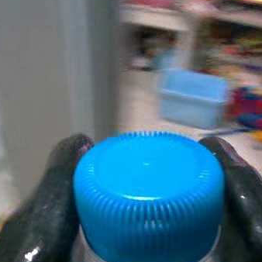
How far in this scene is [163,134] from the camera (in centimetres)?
7.9

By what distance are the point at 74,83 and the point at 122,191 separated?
0.238 m

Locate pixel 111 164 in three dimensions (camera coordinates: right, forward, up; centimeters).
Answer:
(-0.5, 7.0, -0.7)

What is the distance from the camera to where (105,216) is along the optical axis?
0.198 ft

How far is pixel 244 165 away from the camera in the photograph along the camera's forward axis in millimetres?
76

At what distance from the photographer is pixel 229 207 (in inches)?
2.69

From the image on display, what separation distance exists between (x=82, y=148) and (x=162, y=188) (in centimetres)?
2.8

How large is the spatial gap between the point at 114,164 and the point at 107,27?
21.7cm

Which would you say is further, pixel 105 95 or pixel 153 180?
pixel 105 95

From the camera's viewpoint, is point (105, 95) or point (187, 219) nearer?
point (187, 219)

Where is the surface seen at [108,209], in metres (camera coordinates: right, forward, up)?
(-0.005, 0.060, -0.015)

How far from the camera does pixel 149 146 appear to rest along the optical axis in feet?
0.248

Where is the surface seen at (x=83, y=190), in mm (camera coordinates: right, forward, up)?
(-10, 64, -12)

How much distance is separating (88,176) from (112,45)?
0.746 feet

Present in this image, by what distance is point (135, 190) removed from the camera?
6.2 centimetres

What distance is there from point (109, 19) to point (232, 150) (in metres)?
0.209

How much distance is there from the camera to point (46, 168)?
75 millimetres

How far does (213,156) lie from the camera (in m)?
0.074

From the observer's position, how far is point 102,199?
0.061 meters
